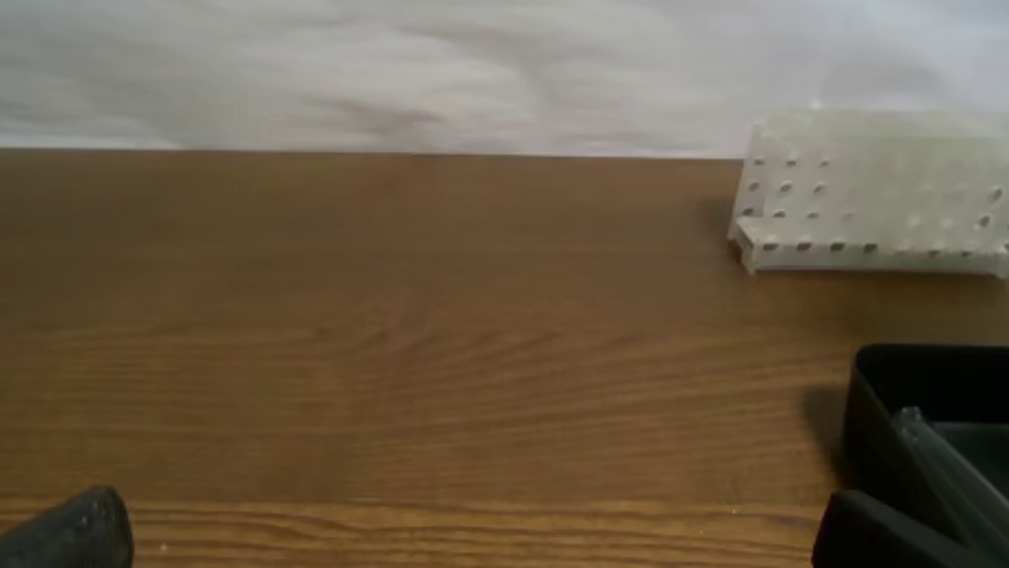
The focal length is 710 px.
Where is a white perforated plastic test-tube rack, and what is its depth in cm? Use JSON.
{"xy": [910, 192], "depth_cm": 44.0}
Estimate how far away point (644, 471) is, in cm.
32.2
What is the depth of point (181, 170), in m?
0.598
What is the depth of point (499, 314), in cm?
42.7
